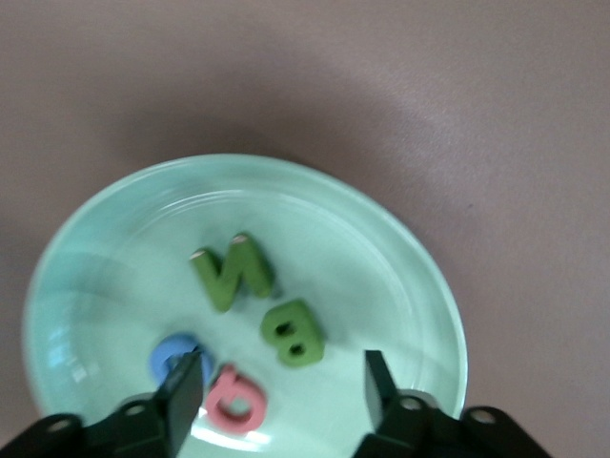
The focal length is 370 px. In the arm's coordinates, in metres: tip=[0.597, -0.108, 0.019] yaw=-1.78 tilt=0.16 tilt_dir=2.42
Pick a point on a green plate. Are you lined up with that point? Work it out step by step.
Green plate: pixel (115, 286)
Where the gripper would land: (285, 351)
Gap right in the picture ~ -0.085 m
Gap up in the picture ~ 0.028 m
Picture right, in the arm's axes = (cos(yaw), sin(yaw)) = (cos(-1.78), sin(-1.78)) = (-0.208, -0.978)
Picture up, in the arm's axes = (-sin(yaw), cos(yaw)) = (0.978, -0.208)
Move = gap right * picture right + gap up * picture up = -0.085 * (-0.208, -0.978) + 0.028 * (0.978, -0.208) = (0.045, 0.077) m
New position = tip + move = (0.597, -0.108) + (0.045, 0.077) = (0.642, -0.031) m
Length of the move = sqrt(0.045**2 + 0.077**2) = 0.089 m
Lined up (within 0.02 m)? 0.089 >= 0.02, so no
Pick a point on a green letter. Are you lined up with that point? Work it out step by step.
Green letter: pixel (244, 261)
Where the gripper would land: (285, 351)
Gap right in the picture ~ -0.019 m
Gap up in the picture ~ 0.044 m
Picture right, in the arm's axes = (cos(yaw), sin(yaw)) = (cos(-1.78), sin(-1.78)) = (-0.208, -0.978)
Picture up, in the arm's axes = (-sin(yaw), cos(yaw)) = (0.978, -0.208)
Move = gap right * picture right + gap up * picture up = -0.019 * (-0.208, -0.978) + 0.044 * (0.978, -0.208) = (0.047, 0.009) m
New position = tip + move = (0.597, -0.108) + (0.047, 0.009) = (0.644, -0.099) m
Length of the move = sqrt(0.047**2 + 0.009**2) = 0.048 m
Lined up (within 0.02 m)? 0.048 >= 0.02, so no
